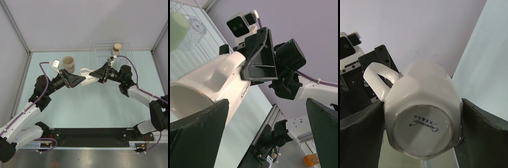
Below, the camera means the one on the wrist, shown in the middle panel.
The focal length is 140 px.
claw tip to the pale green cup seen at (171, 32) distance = 0.411m.
